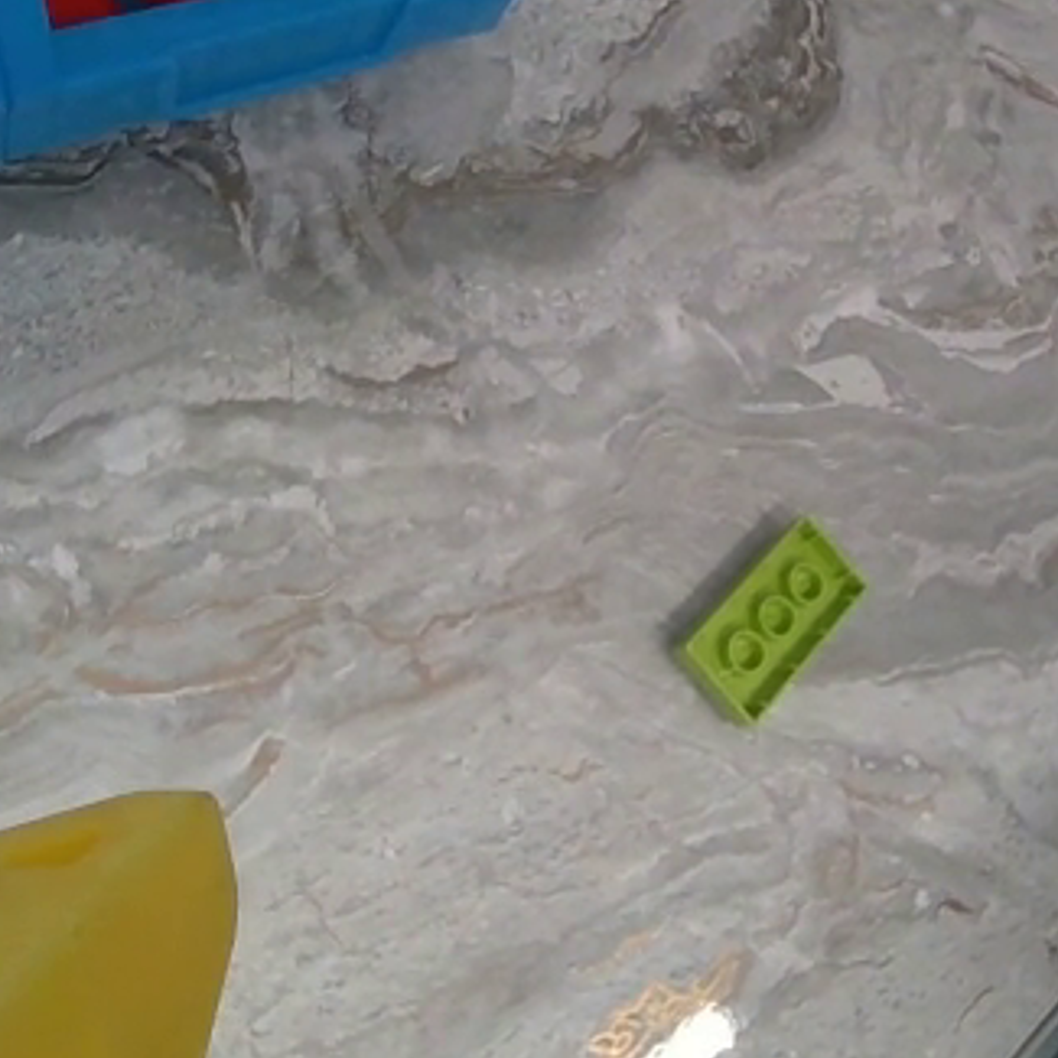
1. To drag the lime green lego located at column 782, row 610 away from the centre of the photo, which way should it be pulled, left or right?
right
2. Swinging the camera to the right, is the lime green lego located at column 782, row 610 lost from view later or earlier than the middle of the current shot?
later
